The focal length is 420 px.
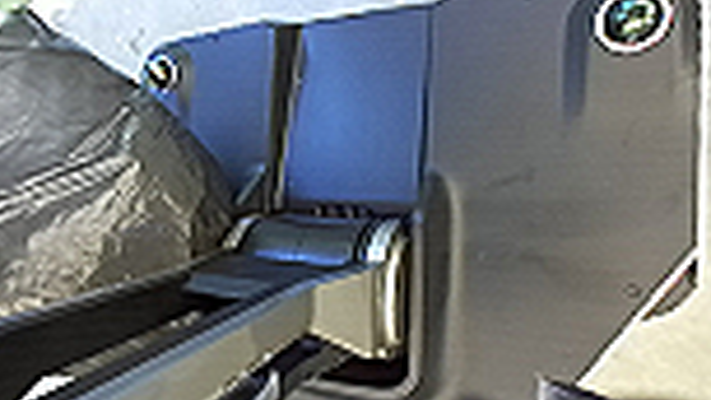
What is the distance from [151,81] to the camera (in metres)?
0.570

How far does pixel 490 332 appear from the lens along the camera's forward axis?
0.376 m

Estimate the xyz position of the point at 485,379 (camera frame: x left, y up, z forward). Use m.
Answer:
(-0.116, -0.160, 0.377)

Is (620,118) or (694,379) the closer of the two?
(620,118)

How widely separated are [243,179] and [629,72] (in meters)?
0.401

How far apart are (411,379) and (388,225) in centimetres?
13.4

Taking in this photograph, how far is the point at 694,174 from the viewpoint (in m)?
0.337

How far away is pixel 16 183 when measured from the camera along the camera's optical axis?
0.313 metres

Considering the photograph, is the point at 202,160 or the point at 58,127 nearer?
the point at 58,127

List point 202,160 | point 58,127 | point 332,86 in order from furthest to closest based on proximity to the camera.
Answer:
point 332,86
point 202,160
point 58,127

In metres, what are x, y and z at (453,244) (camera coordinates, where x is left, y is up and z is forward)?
(-0.091, -0.042, 0.396)

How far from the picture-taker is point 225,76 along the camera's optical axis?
539mm

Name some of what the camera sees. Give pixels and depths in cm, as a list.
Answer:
- trash bag (90, 202): 31.3 cm

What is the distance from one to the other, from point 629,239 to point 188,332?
0.341 m

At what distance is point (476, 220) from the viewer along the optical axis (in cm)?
39.4

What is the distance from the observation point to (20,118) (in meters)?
0.324

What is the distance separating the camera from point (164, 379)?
0.170 meters

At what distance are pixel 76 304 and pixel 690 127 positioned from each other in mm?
453
